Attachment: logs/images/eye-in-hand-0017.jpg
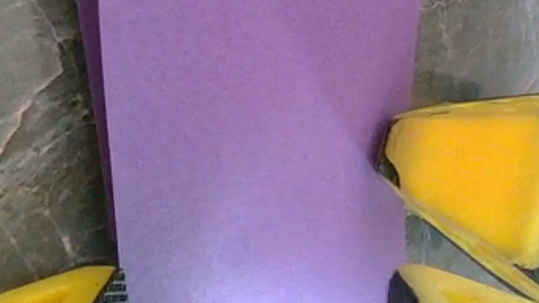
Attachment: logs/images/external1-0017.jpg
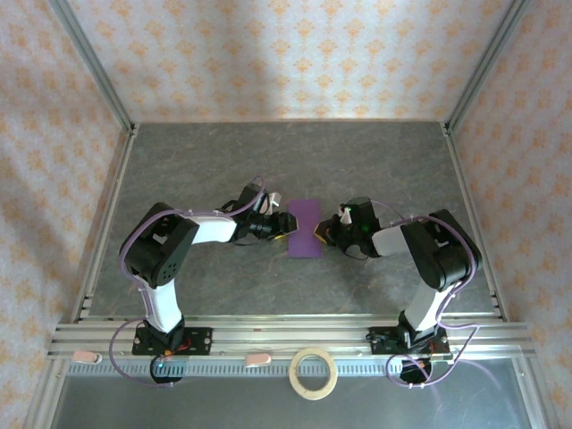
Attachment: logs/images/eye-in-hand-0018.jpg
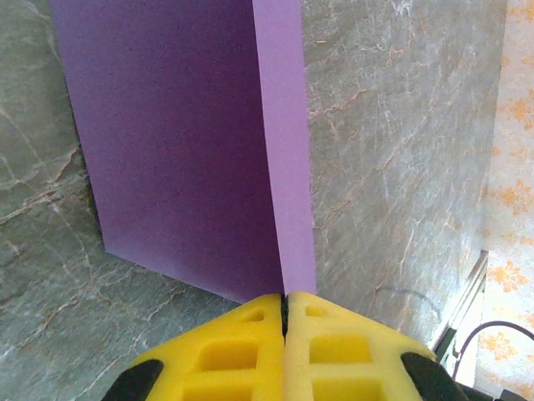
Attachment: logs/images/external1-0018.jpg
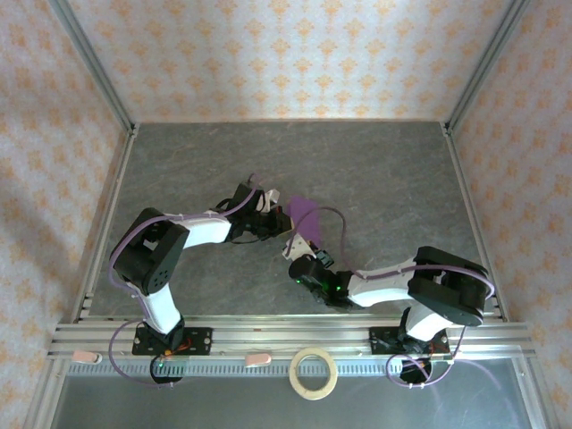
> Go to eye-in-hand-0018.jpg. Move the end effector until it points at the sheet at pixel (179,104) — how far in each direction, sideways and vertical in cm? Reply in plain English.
Aiming the tool tip at the sheet at pixel (179,104) without moving forward requires 2.5 cm to the left and 5.0 cm up.
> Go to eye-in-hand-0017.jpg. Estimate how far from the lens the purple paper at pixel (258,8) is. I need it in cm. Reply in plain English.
The estimated depth of the purple paper at pixel (258,8) from the camera is 11.3 cm.
